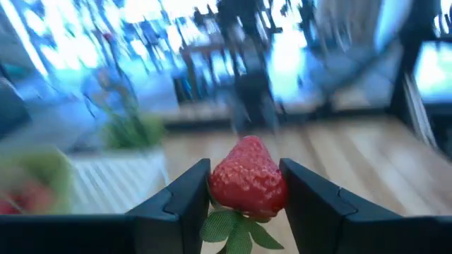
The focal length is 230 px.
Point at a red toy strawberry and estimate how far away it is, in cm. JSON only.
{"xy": [247, 183], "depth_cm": 8.3}
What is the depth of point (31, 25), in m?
3.066
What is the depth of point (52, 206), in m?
0.164
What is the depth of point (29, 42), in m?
3.135
